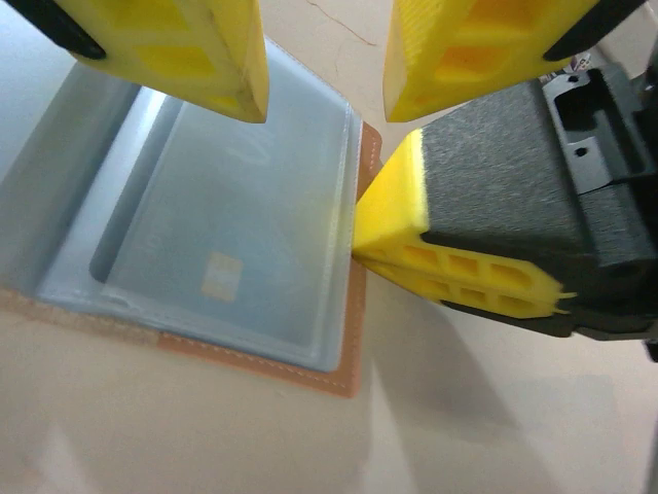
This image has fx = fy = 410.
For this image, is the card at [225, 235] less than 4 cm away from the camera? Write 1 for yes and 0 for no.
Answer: 0
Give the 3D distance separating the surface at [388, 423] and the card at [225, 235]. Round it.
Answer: About 8 cm.
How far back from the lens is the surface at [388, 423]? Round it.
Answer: About 12 cm.
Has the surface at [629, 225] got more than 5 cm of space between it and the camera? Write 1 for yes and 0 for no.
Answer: 1
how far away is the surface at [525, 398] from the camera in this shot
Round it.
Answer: About 18 cm.
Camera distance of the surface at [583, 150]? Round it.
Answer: About 10 cm.
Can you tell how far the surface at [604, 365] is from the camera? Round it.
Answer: About 24 cm.
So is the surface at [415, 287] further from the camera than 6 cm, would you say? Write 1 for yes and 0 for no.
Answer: 1
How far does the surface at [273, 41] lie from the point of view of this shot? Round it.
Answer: About 14 cm.
